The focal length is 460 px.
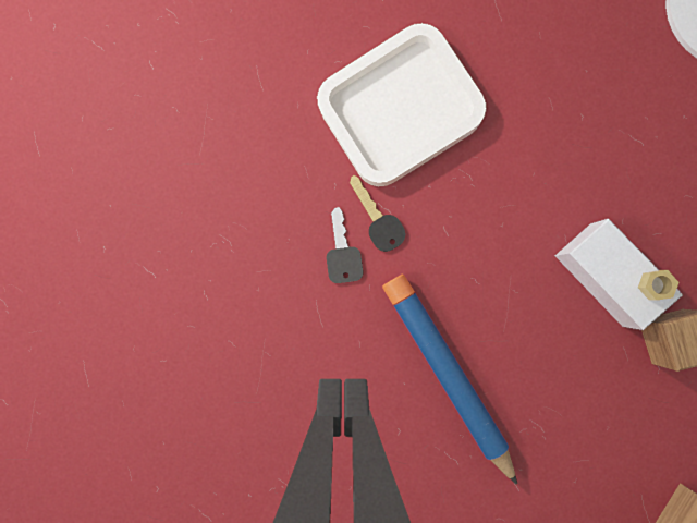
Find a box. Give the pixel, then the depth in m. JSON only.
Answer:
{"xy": [614, 274], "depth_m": 0.273}

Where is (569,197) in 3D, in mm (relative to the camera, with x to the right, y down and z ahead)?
(144, -42, 302)

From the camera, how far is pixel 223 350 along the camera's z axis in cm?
31.5

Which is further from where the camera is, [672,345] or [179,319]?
[179,319]

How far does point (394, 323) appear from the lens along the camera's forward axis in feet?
1.01

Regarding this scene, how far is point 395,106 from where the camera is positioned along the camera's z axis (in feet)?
1.02

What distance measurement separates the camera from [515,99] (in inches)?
12.13

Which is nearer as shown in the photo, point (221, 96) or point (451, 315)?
point (451, 315)

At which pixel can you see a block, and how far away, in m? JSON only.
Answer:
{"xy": [673, 340], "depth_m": 0.266}

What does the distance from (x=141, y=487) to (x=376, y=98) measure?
30.9cm

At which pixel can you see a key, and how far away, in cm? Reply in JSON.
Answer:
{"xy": [343, 255], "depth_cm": 30.9}

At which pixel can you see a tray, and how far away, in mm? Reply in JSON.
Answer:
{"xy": [401, 105], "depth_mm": 311}

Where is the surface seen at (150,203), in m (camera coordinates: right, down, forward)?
(-0.139, -0.041, 0.325)

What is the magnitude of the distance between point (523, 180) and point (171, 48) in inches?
10.32

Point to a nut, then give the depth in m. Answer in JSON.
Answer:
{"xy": [667, 282], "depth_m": 0.267}

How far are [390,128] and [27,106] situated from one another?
0.26m

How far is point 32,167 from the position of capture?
333mm

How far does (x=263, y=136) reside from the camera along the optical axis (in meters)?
0.32

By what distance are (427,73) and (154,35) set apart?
0.646ft

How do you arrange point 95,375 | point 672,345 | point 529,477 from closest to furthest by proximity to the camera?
point 672,345
point 529,477
point 95,375

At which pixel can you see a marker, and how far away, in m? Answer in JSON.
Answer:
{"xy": [450, 374], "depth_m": 0.286}

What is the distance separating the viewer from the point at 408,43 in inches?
12.13

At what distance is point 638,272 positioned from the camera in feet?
0.89
